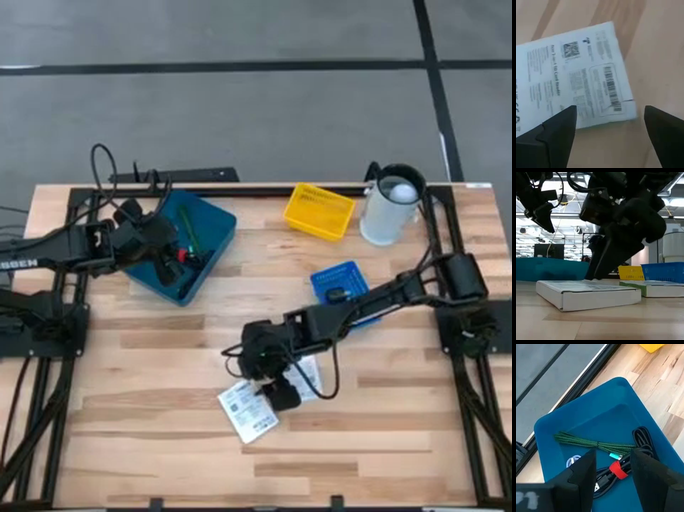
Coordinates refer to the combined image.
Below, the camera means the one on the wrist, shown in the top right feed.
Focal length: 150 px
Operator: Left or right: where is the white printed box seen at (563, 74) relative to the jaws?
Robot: Left.
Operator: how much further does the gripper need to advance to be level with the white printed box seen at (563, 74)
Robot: 0.023 metres.
